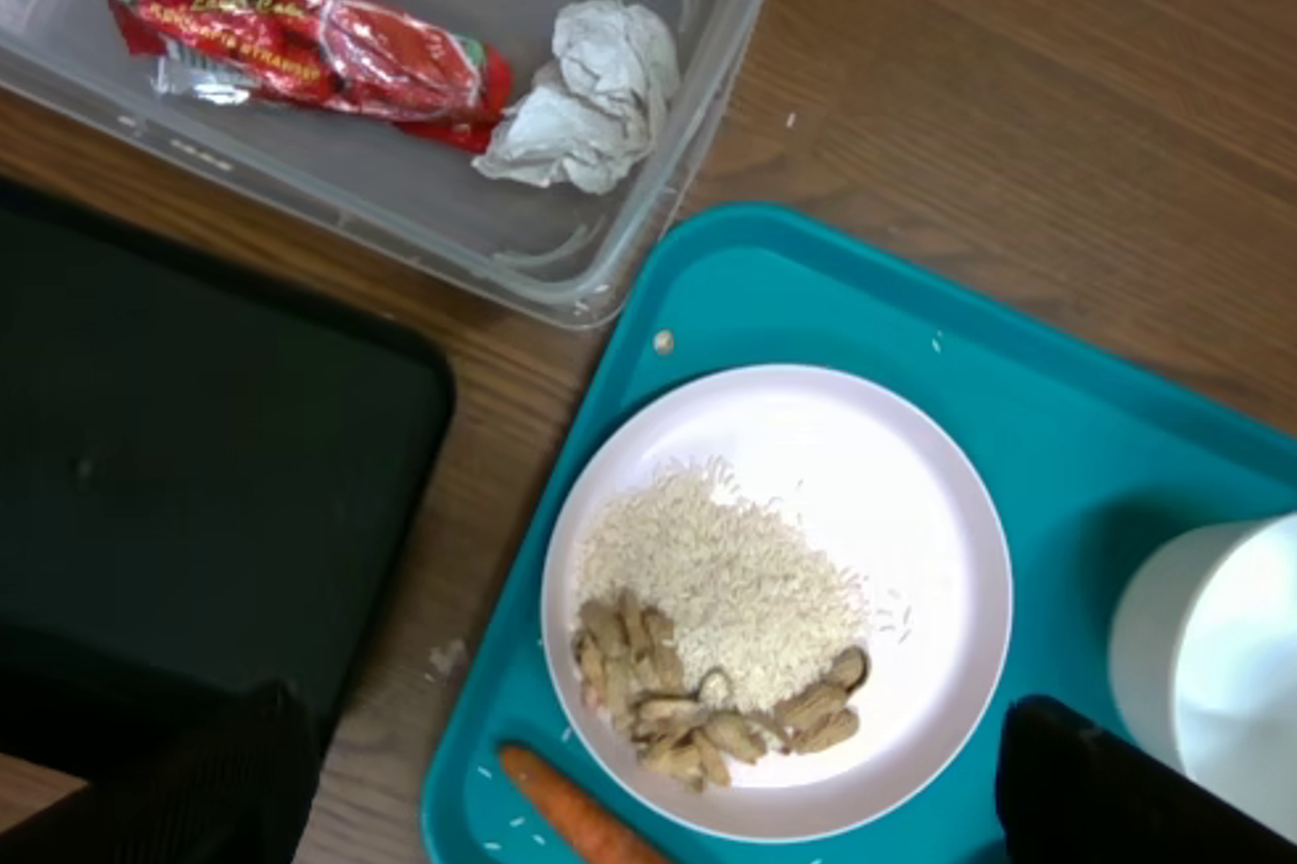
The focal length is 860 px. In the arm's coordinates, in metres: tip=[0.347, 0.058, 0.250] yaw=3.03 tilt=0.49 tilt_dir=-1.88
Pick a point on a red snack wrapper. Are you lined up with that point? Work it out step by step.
Red snack wrapper: at (254, 30)
Going straight down, the gripper lands at: (591, 525)
Gap right in the picture ~ -0.123 m
Gap up in the picture ~ 0.178 m
Picture right, in the arm's axes = (cos(yaw), sin(yaw)) = (cos(3.03), sin(3.03)) = (-0.994, 0.111)
Picture up, in the arm's axes = (-sin(yaw), cos(yaw)) = (-0.111, -0.994)
Move = gap right * picture right + gap up * picture up = -0.123 * (-0.994, 0.111) + 0.178 * (-0.111, -0.994) = (0.103, -0.191) m
Goal = tip + move = (0.347, 0.058) + (0.103, -0.191) = (0.450, -0.133) m
Distance to move = sqrt(0.103**2 + (-0.191)**2) = 0.217 m
Lined up (within 0.02 m)? 0.217 >= 0.02, so no
